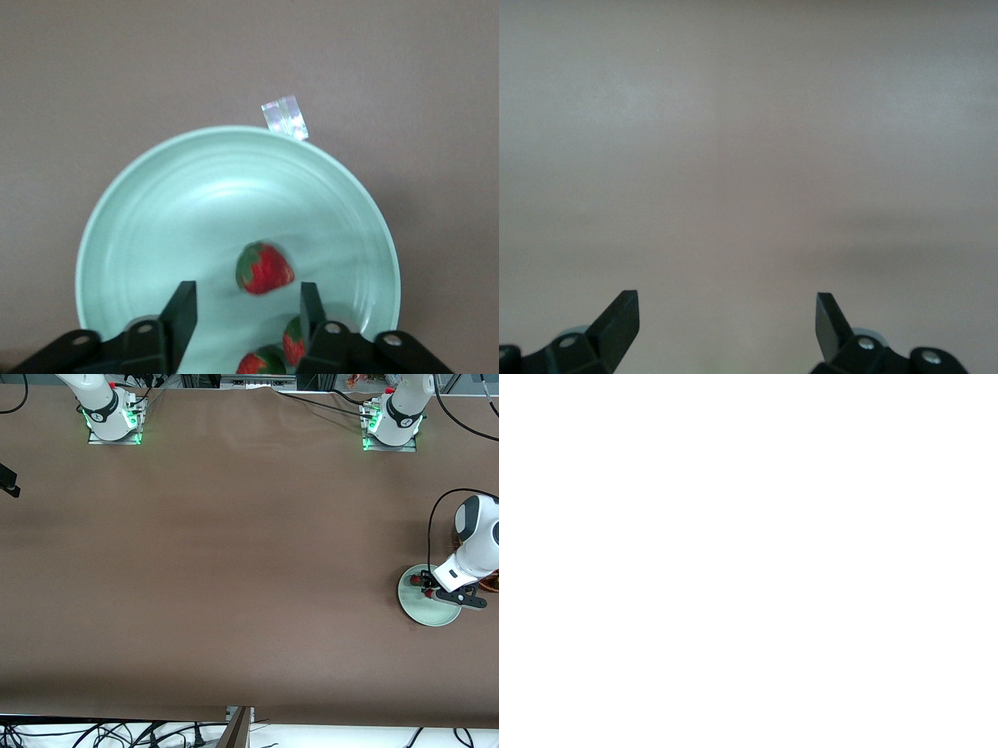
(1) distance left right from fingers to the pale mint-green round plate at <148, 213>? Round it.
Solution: left: 7 cm
